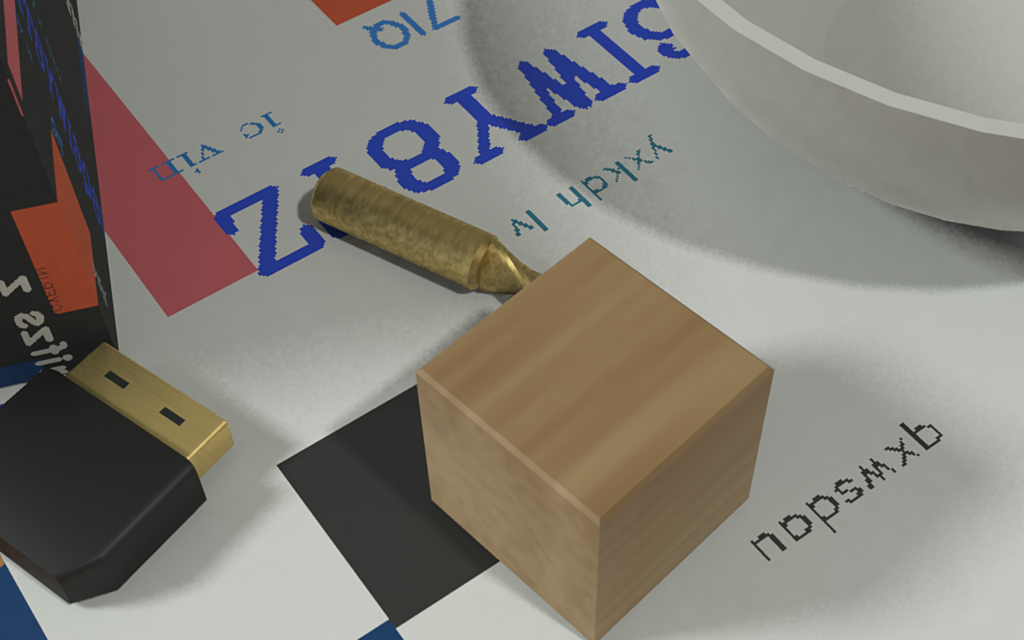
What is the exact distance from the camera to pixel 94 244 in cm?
24.3

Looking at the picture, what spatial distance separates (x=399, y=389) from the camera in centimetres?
23.9

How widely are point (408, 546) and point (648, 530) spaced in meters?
0.042

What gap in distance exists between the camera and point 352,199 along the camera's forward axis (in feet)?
0.830

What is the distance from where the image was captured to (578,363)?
0.198m

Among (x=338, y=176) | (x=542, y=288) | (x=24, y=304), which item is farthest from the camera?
(x=338, y=176)

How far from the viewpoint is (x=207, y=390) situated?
24.0cm

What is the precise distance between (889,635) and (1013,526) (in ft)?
0.093

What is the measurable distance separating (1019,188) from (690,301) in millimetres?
62

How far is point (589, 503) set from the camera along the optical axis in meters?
0.184

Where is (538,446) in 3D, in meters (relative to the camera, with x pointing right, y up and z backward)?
(0.003, -0.017, -0.190)

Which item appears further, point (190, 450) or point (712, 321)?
point (712, 321)

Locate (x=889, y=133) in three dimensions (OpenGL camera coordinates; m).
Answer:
(0.054, 0.027, -0.206)

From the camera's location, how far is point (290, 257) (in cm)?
25.8

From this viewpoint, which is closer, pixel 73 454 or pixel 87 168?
pixel 73 454

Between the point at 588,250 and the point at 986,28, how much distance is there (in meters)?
0.122

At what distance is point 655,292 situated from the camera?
0.206m
